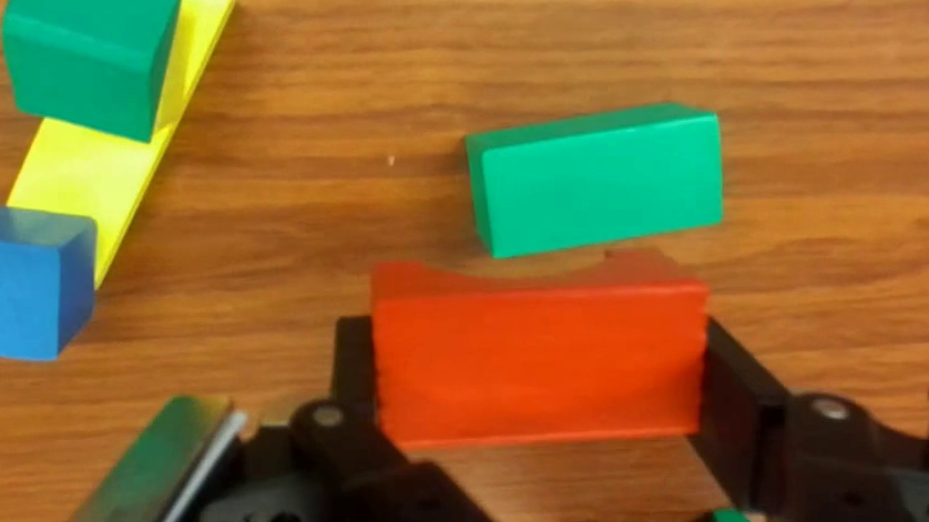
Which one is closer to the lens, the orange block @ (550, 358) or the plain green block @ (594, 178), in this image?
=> Going with the orange block.
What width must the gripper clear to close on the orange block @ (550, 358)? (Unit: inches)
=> Close to 1.2in.
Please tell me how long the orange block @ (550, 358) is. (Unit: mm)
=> 60mm end to end.
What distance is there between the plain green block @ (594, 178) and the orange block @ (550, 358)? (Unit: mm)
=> Straight line: 68mm.
